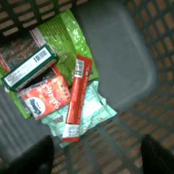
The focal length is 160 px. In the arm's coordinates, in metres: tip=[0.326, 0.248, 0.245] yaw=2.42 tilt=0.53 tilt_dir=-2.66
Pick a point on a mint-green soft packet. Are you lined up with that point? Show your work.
Mint-green soft packet: at (95, 113)
Where the gripper would land: (76, 109)
Gap right in the image ≈ 0.036 m
Gap up in the image ≈ -0.009 m
Image right, in the arm's axes = (cos(yaw), sin(yaw)) = (cos(2.42), sin(2.42)) = (-0.751, 0.661)
Image up, in the arm's axes = (-sin(yaw), cos(yaw)) = (-0.661, -0.751)
Move = gap right * image right + gap up * image up = 0.036 * (-0.751, 0.661) + (-0.009) * (-0.661, -0.751) = (-0.021, 0.031) m
New position = tip + move = (0.326, 0.248) + (-0.021, 0.031) = (0.305, 0.279) m
Distance to move = sqrt((-0.021)^2 + 0.031^2) = 0.037 m
Lined up (within 0.02 m)? 0.037 >= 0.02, so no
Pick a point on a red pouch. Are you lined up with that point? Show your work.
Red pouch: at (47, 96)
Where the gripper would land: (76, 109)
Gap right in the image ≈ -0.048 m
Gap up in the image ≈ 0.023 m
Image right, in the arm's axes = (cos(yaw), sin(yaw)) = (cos(2.42), sin(2.42)) = (-0.751, 0.661)
Image up, in the arm's axes = (-sin(yaw), cos(yaw)) = (-0.661, -0.751)
Move = gap right * image right + gap up * image up = -0.048 * (-0.751, 0.661) + 0.023 * (-0.661, -0.751) = (0.021, -0.049) m
New position = tip + move = (0.326, 0.248) + (0.021, -0.049) = (0.347, 0.199) m
Distance to move = sqrt(0.021^2 + (-0.049)^2) = 0.053 m
Lined up (within 0.02 m)? 0.053 >= 0.02, so no
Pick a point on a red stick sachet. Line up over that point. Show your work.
Red stick sachet: at (75, 99)
Where the gripper would land: (76, 109)
Gap right in the image ≈ -0.003 m
Gap up in the image ≈ 0.019 m
Image right, in the arm's axes = (cos(yaw), sin(yaw)) = (cos(2.42), sin(2.42)) = (-0.751, 0.661)
Image up, in the arm's axes = (-sin(yaw), cos(yaw)) = (-0.661, -0.751)
Move = gap right * image right + gap up * image up = -0.003 * (-0.751, 0.661) + 0.019 * (-0.661, -0.751) = (-0.010, -0.016) m
New position = tip + move = (0.326, 0.248) + (-0.010, -0.016) = (0.316, 0.232) m
Distance to move = sqrt((-0.010)^2 + (-0.016)^2) = 0.019 m
Lined up to begin with (within 0.02 m)? 0.019 < 0.02, so yes
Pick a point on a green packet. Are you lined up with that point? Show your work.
Green packet: at (69, 36)
Where the gripper would land: (76, 109)
Gap right in the image ≈ -0.014 m
Gap up in the image ≈ 0.137 m
Image right, in the arm's axes = (cos(yaw), sin(yaw)) = (cos(2.42), sin(2.42)) = (-0.751, 0.661)
Image up, in the arm's axes = (-sin(yaw), cos(yaw)) = (-0.661, -0.751)
Move = gap right * image right + gap up * image up = -0.014 * (-0.751, 0.661) + 0.137 * (-0.661, -0.751) = (-0.080, -0.112) m
New position = tip + move = (0.326, 0.248) + (-0.080, -0.112) = (0.246, 0.136) m
Distance to move = sqrt((-0.080)^2 + (-0.112)^2) = 0.138 m
Lined up (within 0.02 m)? 0.138 >= 0.02, so no
